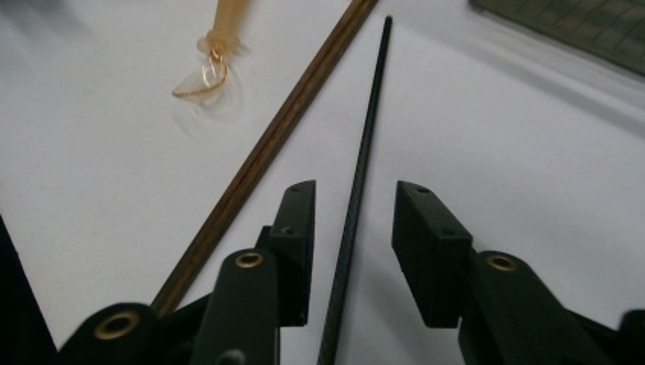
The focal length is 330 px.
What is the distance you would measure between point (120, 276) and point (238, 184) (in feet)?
0.207

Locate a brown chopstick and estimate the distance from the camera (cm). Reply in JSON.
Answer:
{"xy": [289, 126], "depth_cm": 16.8}

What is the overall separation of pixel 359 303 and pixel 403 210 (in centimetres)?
4.9

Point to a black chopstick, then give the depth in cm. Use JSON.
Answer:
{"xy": [373, 114], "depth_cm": 16.4}

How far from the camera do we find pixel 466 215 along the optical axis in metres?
0.133

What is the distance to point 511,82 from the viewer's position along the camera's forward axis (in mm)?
163

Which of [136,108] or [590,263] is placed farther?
[136,108]

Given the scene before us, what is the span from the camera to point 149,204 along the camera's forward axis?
0.158 meters

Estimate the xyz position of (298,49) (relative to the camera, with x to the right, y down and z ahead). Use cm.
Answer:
(-1.4, -7.9, 19.7)

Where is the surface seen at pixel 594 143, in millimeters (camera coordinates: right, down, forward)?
(117, -17, 141)

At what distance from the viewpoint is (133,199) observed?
161mm

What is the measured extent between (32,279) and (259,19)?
189 millimetres

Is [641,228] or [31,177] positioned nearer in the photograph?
[641,228]

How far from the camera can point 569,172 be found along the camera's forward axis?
0.447 feet

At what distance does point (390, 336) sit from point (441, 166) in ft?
0.242

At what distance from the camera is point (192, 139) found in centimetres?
17.5

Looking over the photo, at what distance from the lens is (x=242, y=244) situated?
14.1cm

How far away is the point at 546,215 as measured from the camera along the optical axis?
0.128 metres

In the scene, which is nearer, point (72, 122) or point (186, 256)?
point (186, 256)
